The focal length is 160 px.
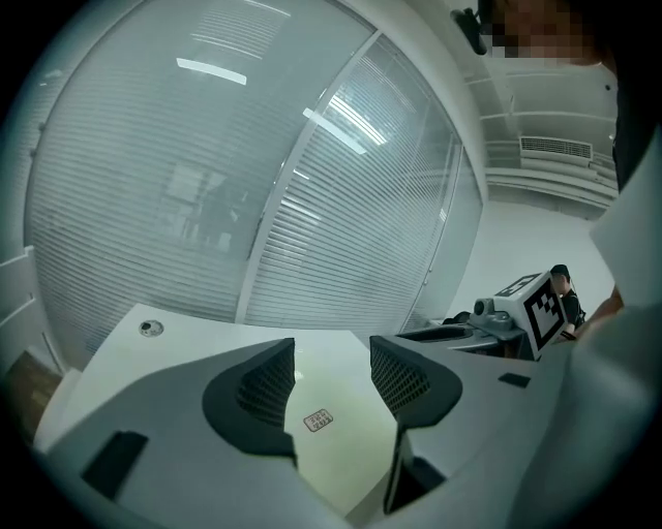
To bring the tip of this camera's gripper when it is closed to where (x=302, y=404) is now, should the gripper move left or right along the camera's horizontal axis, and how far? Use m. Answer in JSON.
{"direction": "left", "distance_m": 0.070}

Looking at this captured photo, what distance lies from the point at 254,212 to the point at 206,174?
175 mm

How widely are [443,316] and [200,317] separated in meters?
2.19

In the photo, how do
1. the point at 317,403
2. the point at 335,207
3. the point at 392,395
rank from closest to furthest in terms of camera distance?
the point at 392,395 → the point at 317,403 → the point at 335,207

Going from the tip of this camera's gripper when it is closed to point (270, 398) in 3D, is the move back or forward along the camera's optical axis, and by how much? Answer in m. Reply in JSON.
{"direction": "back", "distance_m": 0.049}

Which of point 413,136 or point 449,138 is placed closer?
point 413,136

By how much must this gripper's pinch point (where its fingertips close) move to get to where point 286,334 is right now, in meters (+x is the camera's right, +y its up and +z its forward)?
(-0.158, -0.181, 0.368)

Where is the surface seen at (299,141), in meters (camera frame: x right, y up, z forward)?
(-0.098, 0.375, 0.399)

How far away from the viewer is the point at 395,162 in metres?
0.62

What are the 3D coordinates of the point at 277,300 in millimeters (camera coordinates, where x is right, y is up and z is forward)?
(-195, -133, 540)

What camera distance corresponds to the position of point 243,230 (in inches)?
16.42

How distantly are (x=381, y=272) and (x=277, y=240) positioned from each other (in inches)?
20.59

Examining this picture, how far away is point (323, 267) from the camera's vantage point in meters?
0.59

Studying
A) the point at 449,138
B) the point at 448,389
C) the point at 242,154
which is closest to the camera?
the point at 448,389

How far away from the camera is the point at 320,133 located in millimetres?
433

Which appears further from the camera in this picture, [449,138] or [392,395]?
[449,138]

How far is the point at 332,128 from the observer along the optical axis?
1.459ft

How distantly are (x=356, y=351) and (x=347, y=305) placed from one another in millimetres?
230

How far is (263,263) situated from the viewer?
480mm

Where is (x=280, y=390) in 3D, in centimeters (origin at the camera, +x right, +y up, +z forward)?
(-2.8, -7.1, 7.1)

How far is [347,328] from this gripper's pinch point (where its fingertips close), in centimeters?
71.8

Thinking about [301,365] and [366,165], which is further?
[366,165]

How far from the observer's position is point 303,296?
1.927 feet

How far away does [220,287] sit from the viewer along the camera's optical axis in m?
0.42

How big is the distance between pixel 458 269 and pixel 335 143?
5.673ft

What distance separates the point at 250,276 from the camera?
451 mm

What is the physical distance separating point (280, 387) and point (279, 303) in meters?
0.51
